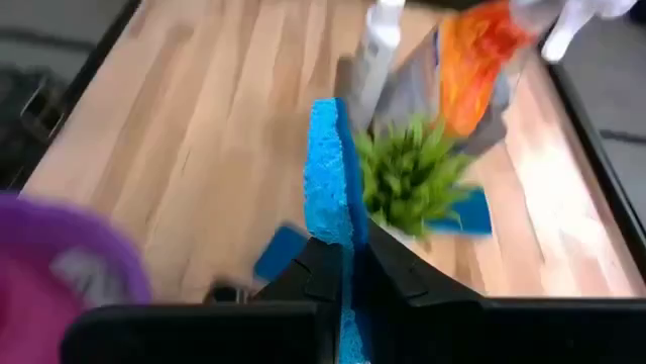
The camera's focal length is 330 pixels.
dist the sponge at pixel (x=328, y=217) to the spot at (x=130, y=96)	437 mm.
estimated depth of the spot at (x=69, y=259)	215 mm.
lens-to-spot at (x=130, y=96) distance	428 mm.
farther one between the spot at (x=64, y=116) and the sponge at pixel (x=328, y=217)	The spot at (x=64, y=116).
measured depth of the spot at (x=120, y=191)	358 mm.
